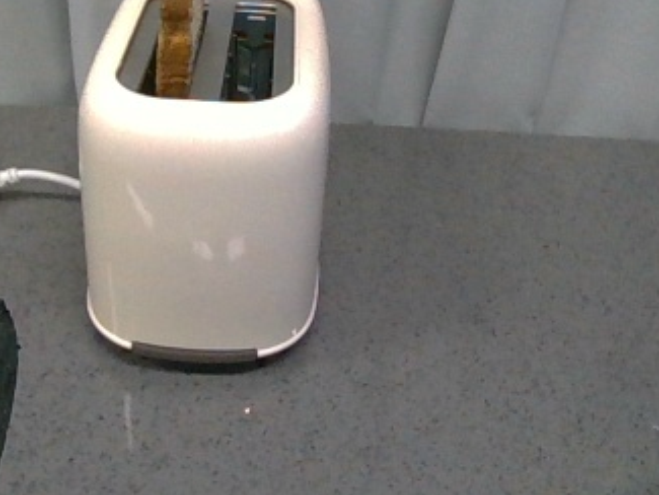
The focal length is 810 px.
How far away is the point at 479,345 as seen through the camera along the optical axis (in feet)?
1.664

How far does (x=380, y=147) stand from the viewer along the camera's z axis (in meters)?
0.685

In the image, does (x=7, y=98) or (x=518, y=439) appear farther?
(x=7, y=98)

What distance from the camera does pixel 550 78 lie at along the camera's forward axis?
2.299ft

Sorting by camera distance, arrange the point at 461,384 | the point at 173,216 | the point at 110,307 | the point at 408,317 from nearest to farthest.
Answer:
the point at 173,216
the point at 110,307
the point at 461,384
the point at 408,317

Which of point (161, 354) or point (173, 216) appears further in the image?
point (161, 354)

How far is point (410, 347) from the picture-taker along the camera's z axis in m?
0.499

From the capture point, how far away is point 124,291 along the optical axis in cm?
43.0

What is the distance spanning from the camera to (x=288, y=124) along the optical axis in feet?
1.276

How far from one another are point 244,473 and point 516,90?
42.8 centimetres

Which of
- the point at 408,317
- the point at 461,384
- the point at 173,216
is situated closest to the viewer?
the point at 173,216

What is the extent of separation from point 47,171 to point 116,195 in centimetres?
24.2

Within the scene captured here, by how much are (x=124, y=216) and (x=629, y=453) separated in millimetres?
296

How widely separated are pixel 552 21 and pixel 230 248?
38.7 centimetres

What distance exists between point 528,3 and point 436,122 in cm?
12.7

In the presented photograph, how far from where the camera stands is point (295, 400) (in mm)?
457

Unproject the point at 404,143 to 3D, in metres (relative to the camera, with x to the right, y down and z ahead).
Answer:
(0.063, -0.089, 0.692)

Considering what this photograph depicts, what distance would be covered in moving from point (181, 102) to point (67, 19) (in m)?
0.338

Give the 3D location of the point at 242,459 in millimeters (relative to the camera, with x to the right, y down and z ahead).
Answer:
(-45, 108, 423)

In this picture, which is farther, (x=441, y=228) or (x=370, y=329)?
(x=441, y=228)

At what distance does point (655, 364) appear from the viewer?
50.9 cm

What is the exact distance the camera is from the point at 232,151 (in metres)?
0.381

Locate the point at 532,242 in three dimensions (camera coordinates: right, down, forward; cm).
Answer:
(14.6, -0.4, 59.7)
